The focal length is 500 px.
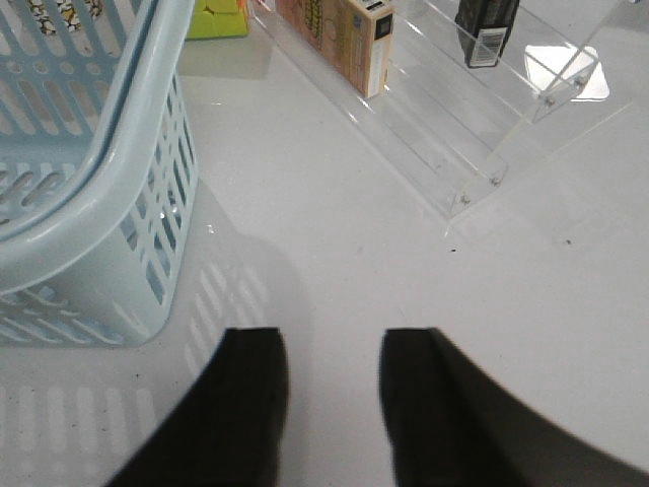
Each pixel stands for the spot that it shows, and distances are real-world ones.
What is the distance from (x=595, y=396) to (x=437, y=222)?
6.19 inches

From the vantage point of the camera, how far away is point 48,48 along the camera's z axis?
1.129ft

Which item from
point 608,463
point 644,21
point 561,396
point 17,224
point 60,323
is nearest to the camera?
point 608,463

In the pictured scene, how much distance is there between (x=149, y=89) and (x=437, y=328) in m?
0.239

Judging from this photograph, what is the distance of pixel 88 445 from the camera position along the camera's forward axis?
1.027 ft

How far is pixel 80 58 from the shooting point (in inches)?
13.75

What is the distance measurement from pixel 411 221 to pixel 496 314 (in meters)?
0.094

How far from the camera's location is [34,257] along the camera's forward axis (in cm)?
17.6

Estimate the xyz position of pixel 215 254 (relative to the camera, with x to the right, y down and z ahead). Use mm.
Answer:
(-81, 17, 382)

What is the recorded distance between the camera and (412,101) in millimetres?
462

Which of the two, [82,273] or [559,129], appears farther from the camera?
[559,129]

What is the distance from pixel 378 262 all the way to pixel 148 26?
0.222 m

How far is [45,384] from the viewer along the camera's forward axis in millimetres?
333

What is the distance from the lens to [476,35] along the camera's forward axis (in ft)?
1.148

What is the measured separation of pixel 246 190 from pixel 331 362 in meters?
0.159

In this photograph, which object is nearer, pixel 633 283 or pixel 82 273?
pixel 82 273

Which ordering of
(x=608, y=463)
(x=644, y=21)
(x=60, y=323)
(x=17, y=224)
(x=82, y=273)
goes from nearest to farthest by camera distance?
(x=608, y=463) → (x=17, y=224) → (x=82, y=273) → (x=60, y=323) → (x=644, y=21)

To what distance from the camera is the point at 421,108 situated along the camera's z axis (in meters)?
0.458

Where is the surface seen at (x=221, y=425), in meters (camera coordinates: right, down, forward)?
(-0.016, 0.031, 0.079)

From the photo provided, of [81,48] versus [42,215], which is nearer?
[42,215]

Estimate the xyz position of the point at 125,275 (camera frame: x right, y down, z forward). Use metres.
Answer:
(-0.100, 0.022, 0.257)

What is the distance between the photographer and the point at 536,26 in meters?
0.514

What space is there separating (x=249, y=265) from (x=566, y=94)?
10.00 inches
